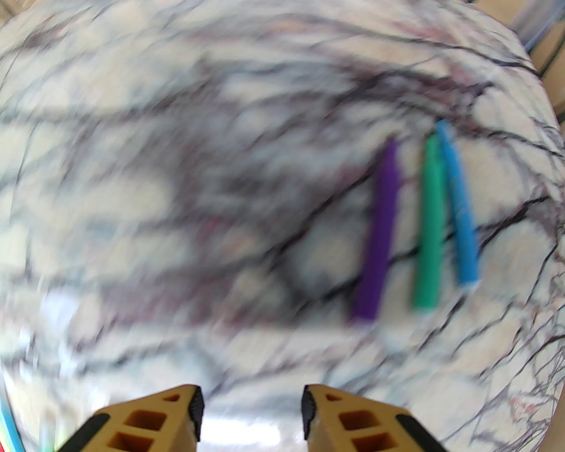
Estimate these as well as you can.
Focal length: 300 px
What's the distance from my viewpoint to the point at (167, 56)?
18.6 centimetres
Does the point at (75, 146) lie farther from the camera than the point at (167, 409)?
Yes
Give me the depth of the point at (360, 121).
17.5 centimetres
Using depth, how far is the point at (167, 409) from the point at (470, 67)?
33.1 centimetres
Say the depth of the point at (470, 67).
18.7 centimetres
What distance separates the point at (296, 310) from the camera?
15.8 centimetres
Estimate depth: the point at (322, 373).
15.2 centimetres
What's the length of the vector from the point at (322, 373) to the point at (360, 121)?
15.7 centimetres
